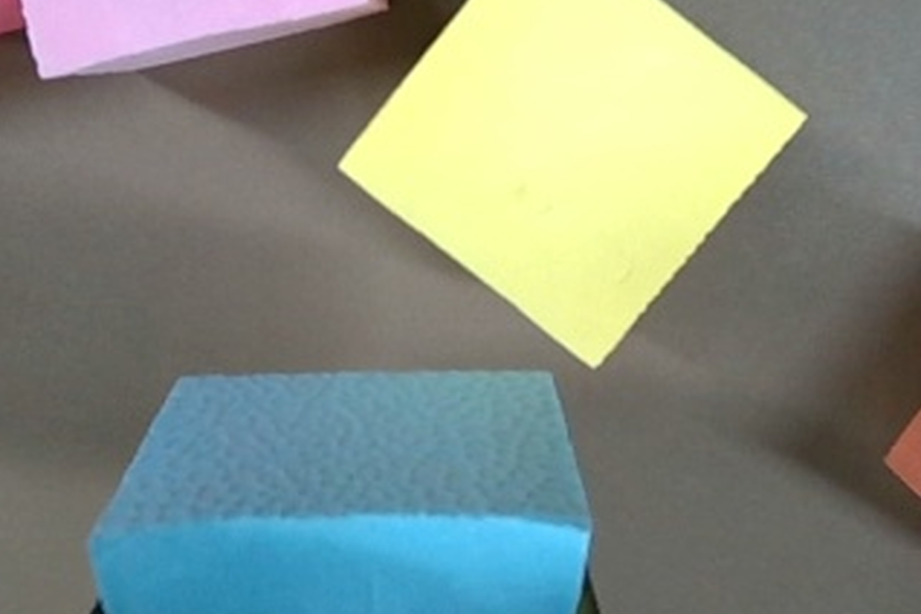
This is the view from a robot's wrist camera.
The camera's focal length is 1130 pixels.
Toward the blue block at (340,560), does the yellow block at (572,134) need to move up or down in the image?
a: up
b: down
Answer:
b
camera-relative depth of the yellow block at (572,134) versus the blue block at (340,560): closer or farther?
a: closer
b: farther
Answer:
b
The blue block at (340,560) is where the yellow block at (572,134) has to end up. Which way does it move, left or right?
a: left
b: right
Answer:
a
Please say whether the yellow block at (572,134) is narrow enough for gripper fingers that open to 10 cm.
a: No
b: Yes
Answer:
b
